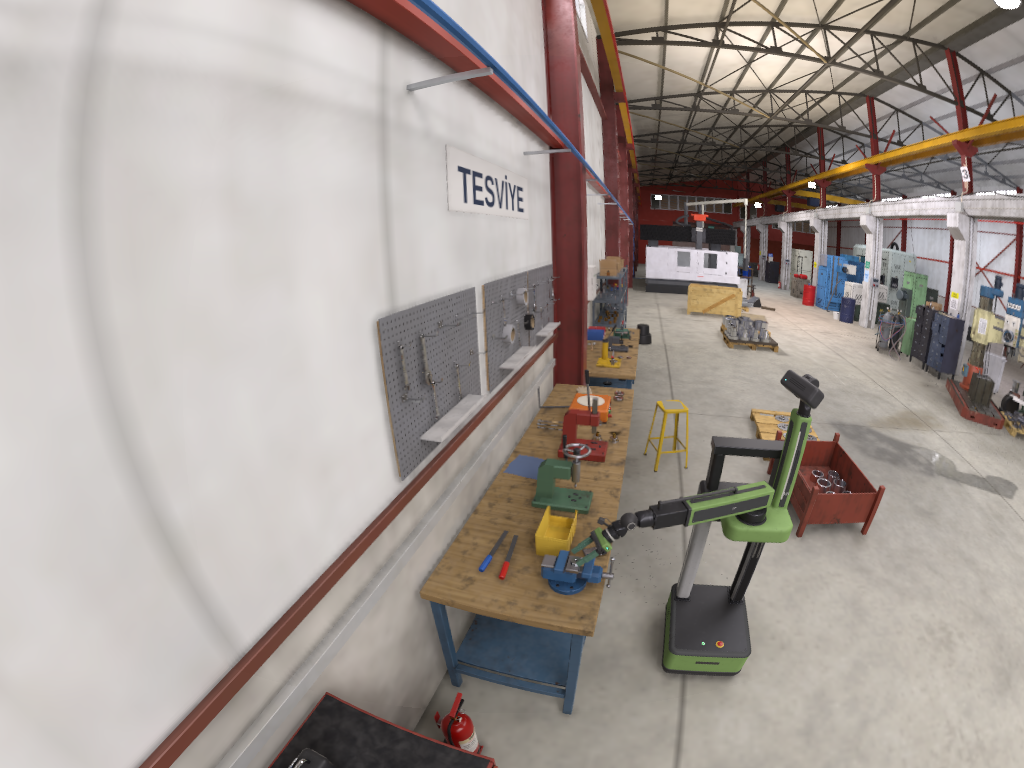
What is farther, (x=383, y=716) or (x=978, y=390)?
(x=978, y=390)

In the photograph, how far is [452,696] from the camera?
186.2 cm

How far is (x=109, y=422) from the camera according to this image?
511 mm

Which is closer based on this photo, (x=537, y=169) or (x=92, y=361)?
(x=92, y=361)

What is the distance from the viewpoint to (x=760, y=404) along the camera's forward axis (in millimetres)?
5449

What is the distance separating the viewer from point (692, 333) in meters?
9.69

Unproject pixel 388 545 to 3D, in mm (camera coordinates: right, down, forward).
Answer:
(-474, 619, 1478)

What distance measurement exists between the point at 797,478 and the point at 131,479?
163.22 inches

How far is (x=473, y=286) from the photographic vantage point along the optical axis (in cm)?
208.6

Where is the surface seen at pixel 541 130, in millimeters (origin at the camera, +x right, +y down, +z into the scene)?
(226, -1940, 2800)

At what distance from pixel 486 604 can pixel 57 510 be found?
151.2cm

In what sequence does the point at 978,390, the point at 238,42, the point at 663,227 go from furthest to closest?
the point at 663,227 > the point at 978,390 > the point at 238,42

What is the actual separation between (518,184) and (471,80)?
3.085ft

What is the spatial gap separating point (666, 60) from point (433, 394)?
1172.8 cm

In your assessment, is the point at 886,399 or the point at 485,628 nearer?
the point at 485,628

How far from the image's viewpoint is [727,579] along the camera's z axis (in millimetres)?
2543

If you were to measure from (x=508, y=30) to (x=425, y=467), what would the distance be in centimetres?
283.0

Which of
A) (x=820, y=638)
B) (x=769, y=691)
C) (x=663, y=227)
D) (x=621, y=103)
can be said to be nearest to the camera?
(x=769, y=691)

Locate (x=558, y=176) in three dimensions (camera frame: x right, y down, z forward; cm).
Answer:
(42.8, -190.9, 351.8)

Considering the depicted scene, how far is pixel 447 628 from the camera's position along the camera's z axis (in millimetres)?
1743

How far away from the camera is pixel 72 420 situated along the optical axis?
434mm

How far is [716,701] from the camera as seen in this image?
165.5cm

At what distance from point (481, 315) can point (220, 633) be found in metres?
1.87
